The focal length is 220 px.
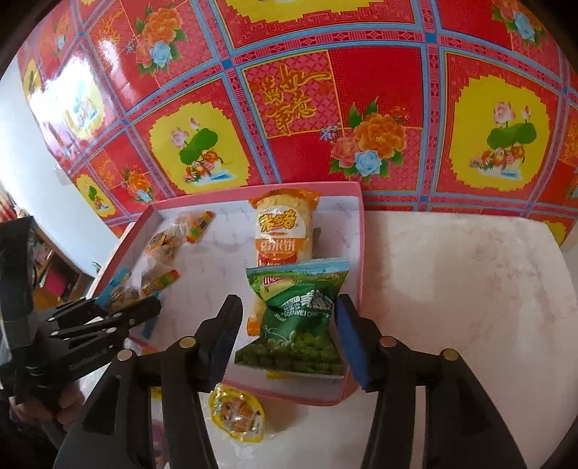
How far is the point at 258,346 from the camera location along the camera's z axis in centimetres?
10.4

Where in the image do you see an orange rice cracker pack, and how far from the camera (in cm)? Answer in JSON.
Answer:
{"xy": [283, 230], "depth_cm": 14.4}

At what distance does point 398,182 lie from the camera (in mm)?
177

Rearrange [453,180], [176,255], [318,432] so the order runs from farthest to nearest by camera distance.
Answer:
[176,255] → [453,180] → [318,432]

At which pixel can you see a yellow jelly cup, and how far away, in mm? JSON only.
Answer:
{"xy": [236, 415], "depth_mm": 99}

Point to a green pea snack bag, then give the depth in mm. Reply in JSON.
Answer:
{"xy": [296, 317], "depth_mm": 106}

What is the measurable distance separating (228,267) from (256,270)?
0.284 ft

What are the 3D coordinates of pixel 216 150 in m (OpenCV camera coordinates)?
(-0.070, -0.088, 0.194)

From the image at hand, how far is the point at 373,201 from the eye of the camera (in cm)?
20.0

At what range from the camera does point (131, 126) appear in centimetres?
17.8

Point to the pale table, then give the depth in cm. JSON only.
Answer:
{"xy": [452, 288], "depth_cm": 12.9}

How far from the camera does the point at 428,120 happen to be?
124 millimetres

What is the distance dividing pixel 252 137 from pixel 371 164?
10.5 cm

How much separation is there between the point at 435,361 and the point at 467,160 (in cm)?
16.6

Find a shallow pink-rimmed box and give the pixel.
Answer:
(356, 234)

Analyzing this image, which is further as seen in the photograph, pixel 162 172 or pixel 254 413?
pixel 162 172

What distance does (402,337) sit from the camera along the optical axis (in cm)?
12.3

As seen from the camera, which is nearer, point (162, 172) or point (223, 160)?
point (223, 160)

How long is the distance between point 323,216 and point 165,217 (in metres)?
0.22

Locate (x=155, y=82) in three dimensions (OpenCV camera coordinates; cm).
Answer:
(-12.3, -14.7, 13.6)

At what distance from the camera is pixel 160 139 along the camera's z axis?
19.0cm

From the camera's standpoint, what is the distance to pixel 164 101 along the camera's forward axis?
15.4 cm
